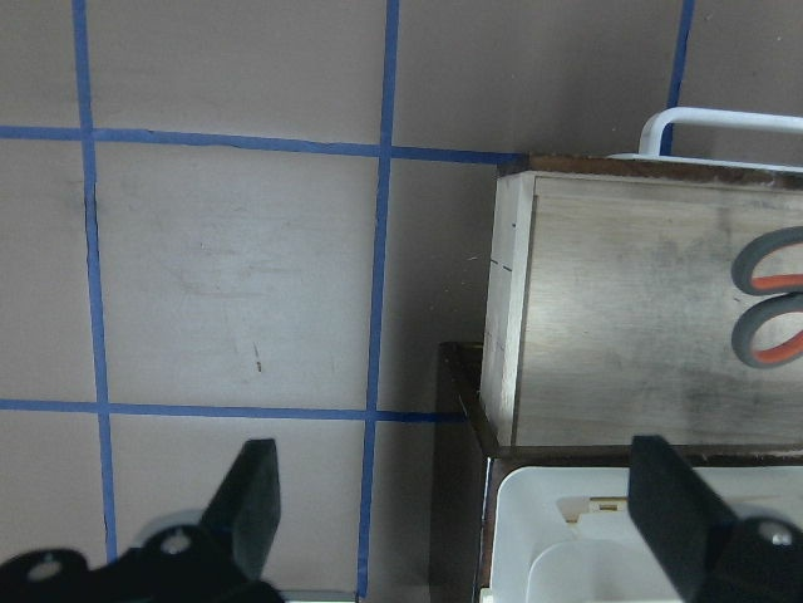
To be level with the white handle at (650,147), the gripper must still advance 21 centimeters.
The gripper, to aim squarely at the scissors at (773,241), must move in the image up.
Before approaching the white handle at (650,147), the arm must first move 13 centimeters to the right and 9 centimeters up.
